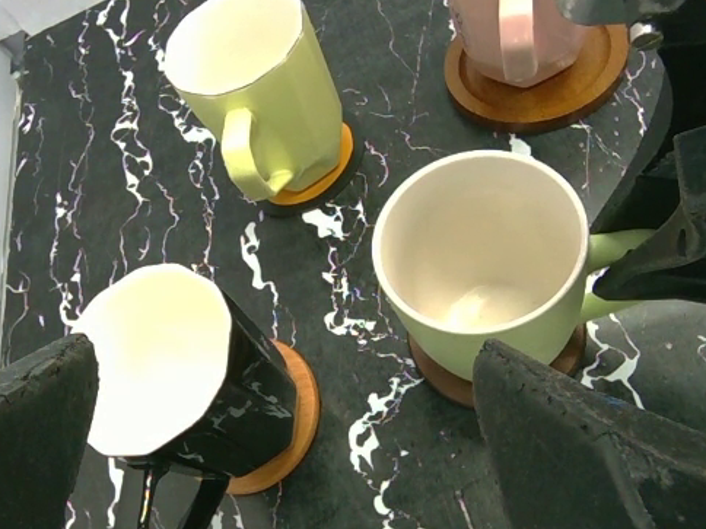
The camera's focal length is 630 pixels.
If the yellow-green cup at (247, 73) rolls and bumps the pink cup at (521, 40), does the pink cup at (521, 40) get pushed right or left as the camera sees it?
Right.
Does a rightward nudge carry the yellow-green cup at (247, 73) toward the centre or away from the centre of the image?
Toward the centre.
